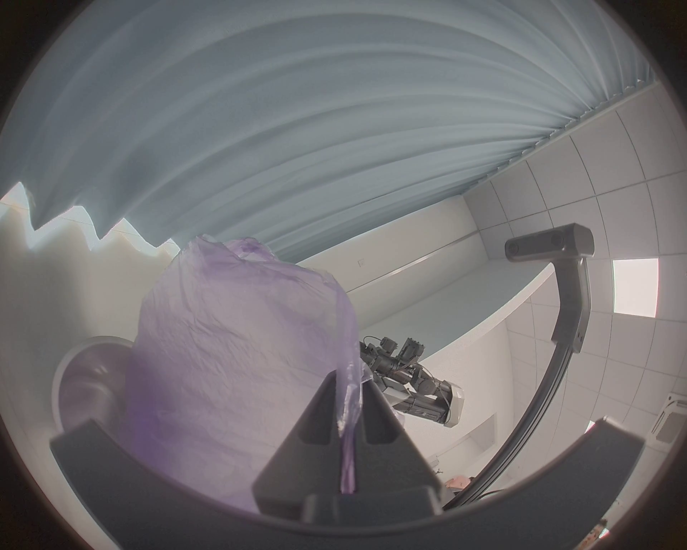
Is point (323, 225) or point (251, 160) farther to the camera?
point (323, 225)

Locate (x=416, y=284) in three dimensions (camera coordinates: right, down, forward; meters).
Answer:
(0.918, 0.108, 2.243)

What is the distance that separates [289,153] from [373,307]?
2.001 metres

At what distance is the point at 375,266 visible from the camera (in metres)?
2.209

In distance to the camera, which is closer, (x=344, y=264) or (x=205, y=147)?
(x=205, y=147)

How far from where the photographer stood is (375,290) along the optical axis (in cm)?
222.6

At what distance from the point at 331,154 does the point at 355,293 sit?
1818 mm

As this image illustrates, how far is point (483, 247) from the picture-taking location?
2.276 metres

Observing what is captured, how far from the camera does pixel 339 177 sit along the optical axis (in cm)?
67.5

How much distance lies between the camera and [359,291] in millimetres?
2217

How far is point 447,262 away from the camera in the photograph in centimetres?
224.9

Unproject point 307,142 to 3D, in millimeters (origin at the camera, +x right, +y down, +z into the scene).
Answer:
(-102, -373, 447)

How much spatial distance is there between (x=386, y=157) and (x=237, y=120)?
56.8 centimetres

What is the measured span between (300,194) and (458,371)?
2.898m

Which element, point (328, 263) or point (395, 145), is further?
point (328, 263)

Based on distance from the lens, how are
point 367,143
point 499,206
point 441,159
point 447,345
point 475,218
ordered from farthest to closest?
1. point 475,218
2. point 499,206
3. point 447,345
4. point 441,159
5. point 367,143

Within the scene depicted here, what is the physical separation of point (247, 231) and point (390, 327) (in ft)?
5.487

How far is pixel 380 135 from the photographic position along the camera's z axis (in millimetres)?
497

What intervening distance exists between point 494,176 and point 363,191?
1.905 meters

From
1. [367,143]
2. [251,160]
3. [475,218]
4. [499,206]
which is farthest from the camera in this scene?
[475,218]

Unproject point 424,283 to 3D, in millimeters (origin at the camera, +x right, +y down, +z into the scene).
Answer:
(1028, 100, 2246)

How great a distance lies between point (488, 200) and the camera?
1870 millimetres

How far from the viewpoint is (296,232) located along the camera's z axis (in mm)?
1110
